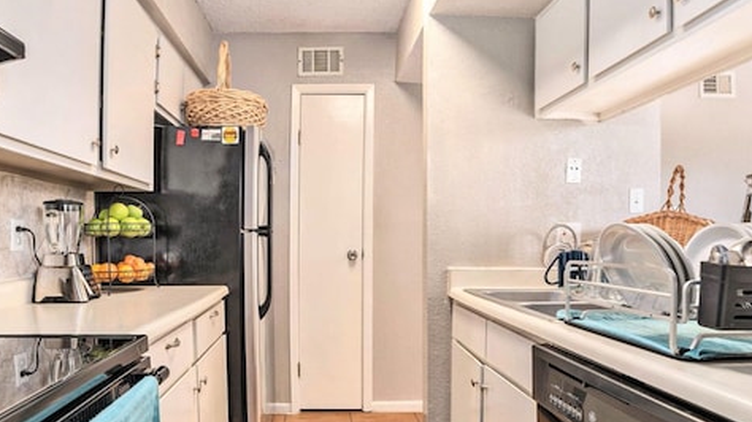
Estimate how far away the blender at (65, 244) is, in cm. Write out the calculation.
Endpoints: (67, 199), (67, 302)
Actual span ~ 35.9 cm
Span in the image = 302 - 199 = 103 px
Focal length ~ 490 px
Depth = focal length * actual span / span in the image = 490 * 35.9 / 103 = 170.8 cm
